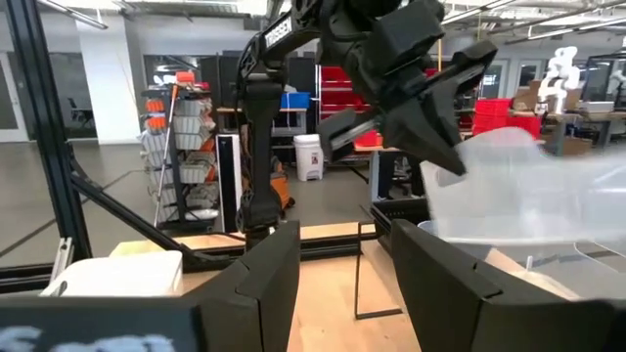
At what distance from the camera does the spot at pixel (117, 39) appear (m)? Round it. Its depth is about 4.57m.
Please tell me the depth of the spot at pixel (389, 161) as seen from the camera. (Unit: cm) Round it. I'd say 286cm.
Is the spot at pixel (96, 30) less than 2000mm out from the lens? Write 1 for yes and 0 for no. 0
